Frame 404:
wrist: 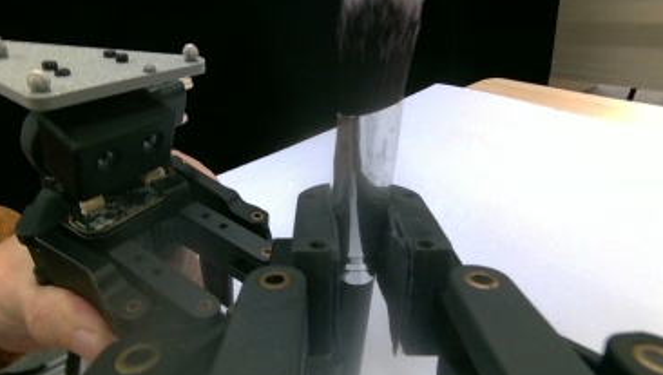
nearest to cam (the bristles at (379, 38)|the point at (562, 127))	bristles at (379, 38)
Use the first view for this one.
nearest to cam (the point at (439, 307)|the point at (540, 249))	point at (439, 307)
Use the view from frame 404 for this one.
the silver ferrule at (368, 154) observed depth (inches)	3
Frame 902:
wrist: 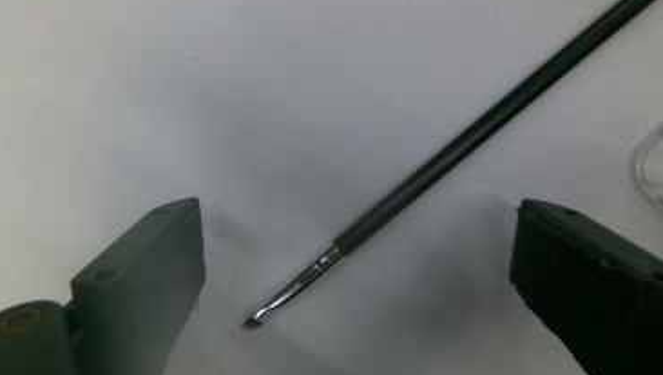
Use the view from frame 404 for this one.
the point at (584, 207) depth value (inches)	12
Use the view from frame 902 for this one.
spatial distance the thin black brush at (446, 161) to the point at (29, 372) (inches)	4
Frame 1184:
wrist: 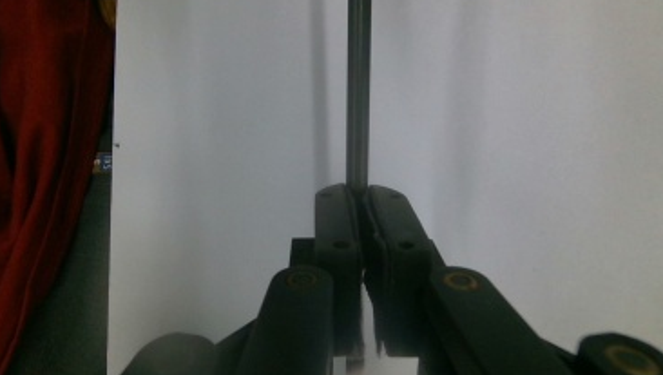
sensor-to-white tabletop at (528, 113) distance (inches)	6
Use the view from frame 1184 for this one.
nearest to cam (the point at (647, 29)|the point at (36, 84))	point at (647, 29)
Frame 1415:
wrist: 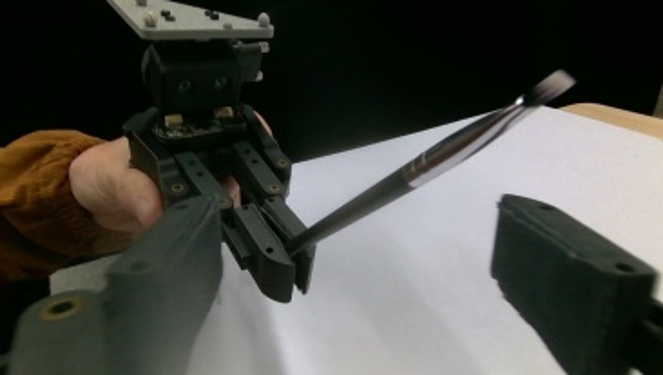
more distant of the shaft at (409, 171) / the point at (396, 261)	point at (396, 261)
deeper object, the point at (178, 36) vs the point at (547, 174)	point at (547, 174)
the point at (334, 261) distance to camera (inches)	13
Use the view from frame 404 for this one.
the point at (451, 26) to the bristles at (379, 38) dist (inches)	45
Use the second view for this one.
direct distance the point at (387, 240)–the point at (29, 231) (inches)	4
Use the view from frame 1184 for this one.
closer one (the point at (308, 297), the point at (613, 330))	point at (308, 297)
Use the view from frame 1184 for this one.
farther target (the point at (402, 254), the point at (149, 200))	point at (149, 200)
